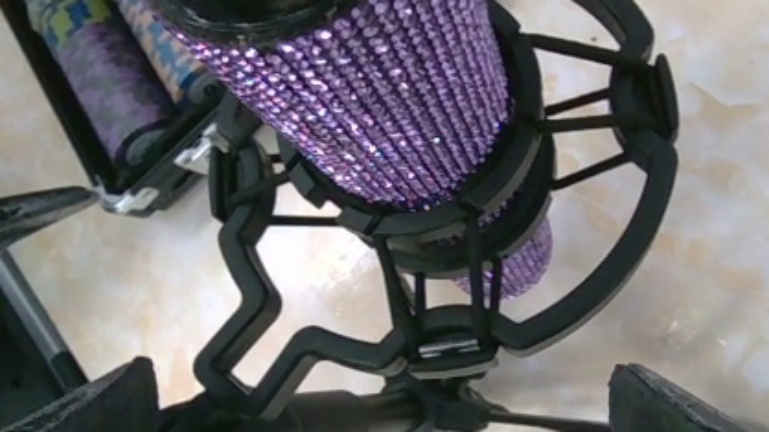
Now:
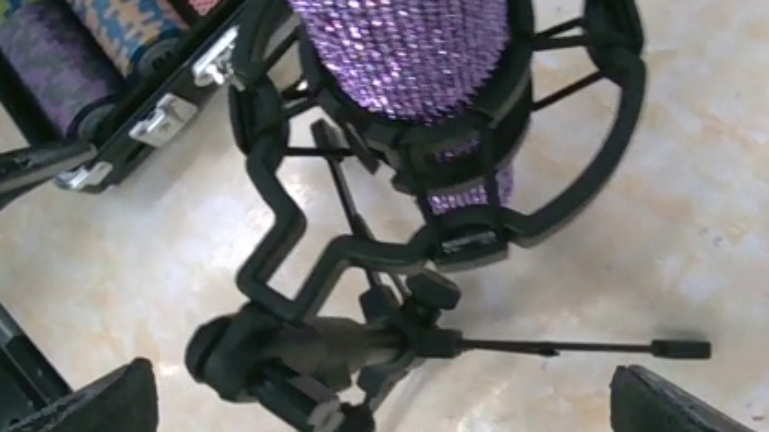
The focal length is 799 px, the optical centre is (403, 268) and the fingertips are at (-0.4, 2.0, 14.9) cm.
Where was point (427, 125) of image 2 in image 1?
[411, 212]
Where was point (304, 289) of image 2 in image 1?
[263, 384]
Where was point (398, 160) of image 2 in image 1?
[375, 249]
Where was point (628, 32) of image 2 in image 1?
[659, 113]
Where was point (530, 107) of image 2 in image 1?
[549, 185]
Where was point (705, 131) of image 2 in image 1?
out of view
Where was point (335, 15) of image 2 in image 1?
[262, 107]
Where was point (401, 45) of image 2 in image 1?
[349, 138]
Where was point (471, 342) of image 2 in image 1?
[499, 417]
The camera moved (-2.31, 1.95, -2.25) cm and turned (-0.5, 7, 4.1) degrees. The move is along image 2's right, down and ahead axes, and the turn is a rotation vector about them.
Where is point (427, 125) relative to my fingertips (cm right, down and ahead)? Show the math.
In image 1: (411, 212)
Lens distortion: small
Corrected for the turn = (411, 212) rotated by (0.5, -7, -4.1) degrees = (309, 208)
Parallax in x = 309 − 427 = -118 px
Pixels from centre = 309 − 403 = -94 px
Depth = (focal length × move right − pixels from centre × move ahead) / parallax = (799 × (-2.31) − (-94) × (-2.25)) / (-118) = (-1845.69 − 211.5) / (-118) = -2057.19 / (-118) = 17.4 cm
Right of the camera = (x − centre x) × depth / focal length = (427 − 403) × 17.4 / 799 = 0.5 cm
Down from the camera = (y − centre y) × depth / focal length = (125 − 268) × 17.4 / 799 = -3.1 cm
Offset = (right, down, depth) − fingertips = (0.5, -3.1, 17.4) − (-0.4, 2.0, 14.9) = (0.9, -5.1, 2.5) cm
Would the fingertips close on that exact spot? no
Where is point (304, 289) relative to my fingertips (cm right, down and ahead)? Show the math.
In image 1: (263, 384)
Lens distortion: small
Corrected for the turn = (263, 384) rotated by (0.5, -7, -4.1) degrees = (169, 394)
Parallax in x = 169 − 304 = -135 px
Pixels from centre = 169 − 403 = -234 px
Depth = (focal length × move right − pixels from centre × move ahead) / parallax = (799 × (-2.31) − (-234) × (-2.25)) / (-135) = (-1845.69 − 526.5) / (-135) = -2372.19 / (-135) = 17.6 cm
Right of the camera = (x − centre x) × depth / focal length = (304 − 403) × 17.6 / 799 = -2.2 cm
Down from the camera = (y − centre y) × depth / focal length = (289 − 268) × 17.6 / 799 = 0.5 cm
Offset = (right, down, depth) − fingertips = (-2.2, 0.5, 17.6) − (-0.4, 2.0, 14.9) = (-1.8, -1.5, 2.7) cm
Would the fingertips close on that exact spot? no
